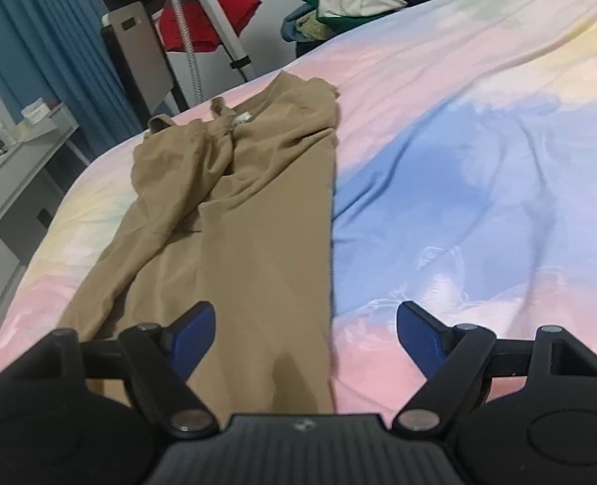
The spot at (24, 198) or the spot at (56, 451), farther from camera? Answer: the spot at (24, 198)
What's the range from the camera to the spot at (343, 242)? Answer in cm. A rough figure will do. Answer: 30 cm
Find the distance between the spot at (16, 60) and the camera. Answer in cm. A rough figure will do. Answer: 152 cm
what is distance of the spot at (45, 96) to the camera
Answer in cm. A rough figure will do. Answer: 167 cm
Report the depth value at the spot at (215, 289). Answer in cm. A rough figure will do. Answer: 30 cm
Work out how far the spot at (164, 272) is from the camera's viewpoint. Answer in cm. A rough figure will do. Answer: 35 cm
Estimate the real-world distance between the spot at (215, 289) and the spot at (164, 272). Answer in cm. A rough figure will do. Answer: 8 cm
